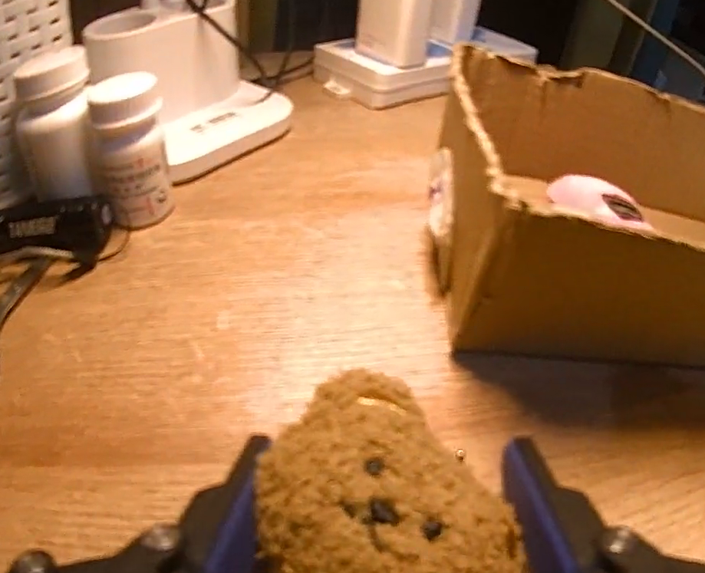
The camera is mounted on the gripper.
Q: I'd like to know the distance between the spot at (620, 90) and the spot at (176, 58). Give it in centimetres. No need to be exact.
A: Approx. 22 cm
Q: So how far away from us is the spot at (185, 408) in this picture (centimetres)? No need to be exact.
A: Approx. 13 cm
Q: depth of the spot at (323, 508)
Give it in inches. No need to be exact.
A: Approx. 3 in
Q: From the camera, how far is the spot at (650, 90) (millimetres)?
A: Approx. 186 mm
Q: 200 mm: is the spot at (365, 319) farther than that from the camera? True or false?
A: False
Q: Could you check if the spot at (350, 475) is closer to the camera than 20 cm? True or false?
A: True
